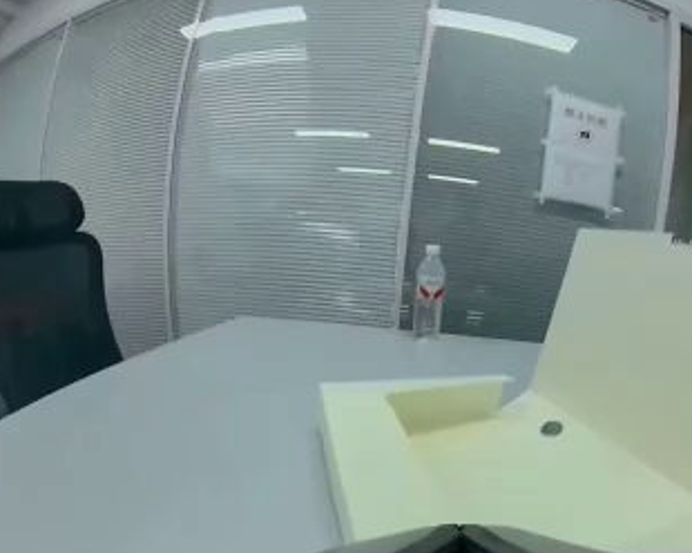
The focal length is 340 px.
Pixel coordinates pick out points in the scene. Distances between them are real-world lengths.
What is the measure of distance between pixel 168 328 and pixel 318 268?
31.59 inches

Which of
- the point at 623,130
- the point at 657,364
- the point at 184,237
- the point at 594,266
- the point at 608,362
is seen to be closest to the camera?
the point at 657,364

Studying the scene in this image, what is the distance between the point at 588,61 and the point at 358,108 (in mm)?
984

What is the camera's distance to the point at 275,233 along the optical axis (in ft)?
4.907

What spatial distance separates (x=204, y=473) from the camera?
0.286 meters

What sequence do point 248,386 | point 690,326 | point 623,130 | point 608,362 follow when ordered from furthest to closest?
point 623,130, point 248,386, point 608,362, point 690,326

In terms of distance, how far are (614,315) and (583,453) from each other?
0.169 meters

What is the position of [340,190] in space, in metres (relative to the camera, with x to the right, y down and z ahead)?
(-0.029, -0.345, 1.418)

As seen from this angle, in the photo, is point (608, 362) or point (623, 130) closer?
point (608, 362)

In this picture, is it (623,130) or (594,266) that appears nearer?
(594,266)

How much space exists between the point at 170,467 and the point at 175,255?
148.6cm

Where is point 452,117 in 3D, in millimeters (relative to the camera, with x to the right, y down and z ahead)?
(384, -657, 1303)

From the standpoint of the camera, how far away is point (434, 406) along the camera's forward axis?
0.338m

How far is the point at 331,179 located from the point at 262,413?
1.159 meters

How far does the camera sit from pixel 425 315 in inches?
30.20

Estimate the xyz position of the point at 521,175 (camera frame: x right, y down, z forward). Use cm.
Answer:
(66.7, -44.2, 124.2)

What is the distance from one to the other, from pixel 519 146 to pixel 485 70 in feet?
1.146

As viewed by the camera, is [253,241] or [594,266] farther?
[253,241]

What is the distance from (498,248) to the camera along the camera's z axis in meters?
1.281

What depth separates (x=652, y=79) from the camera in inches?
41.39

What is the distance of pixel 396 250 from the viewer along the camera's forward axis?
1.372 m

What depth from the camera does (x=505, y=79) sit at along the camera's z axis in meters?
1.238

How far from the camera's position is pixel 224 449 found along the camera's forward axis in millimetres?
328
